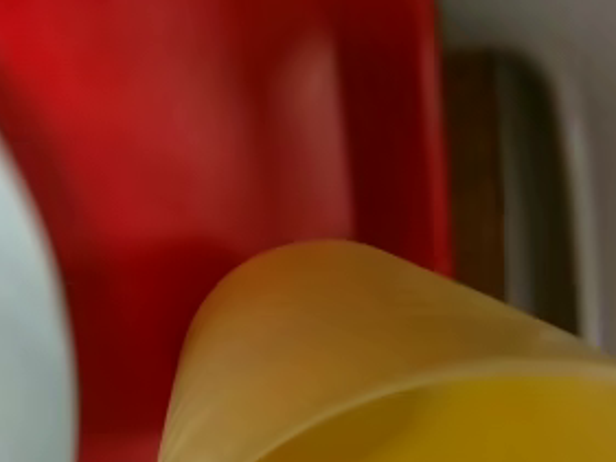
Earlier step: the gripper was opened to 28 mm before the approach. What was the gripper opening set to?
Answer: 28 mm
From the camera, how far is the spot at <582, 452>, in cm? Digits only.
Answer: 12.2
Find the depth of the spot at <213, 178>. Report lengths in cm. Digits only.
Answer: 15.3
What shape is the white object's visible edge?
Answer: Its visible edge is a smooth, rounded curve.
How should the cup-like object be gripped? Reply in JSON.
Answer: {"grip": "hold the outer sides", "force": "gentle", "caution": "avoid squeezing the rim"}
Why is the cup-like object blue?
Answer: It isn't blue; the cup-like object is yellow.
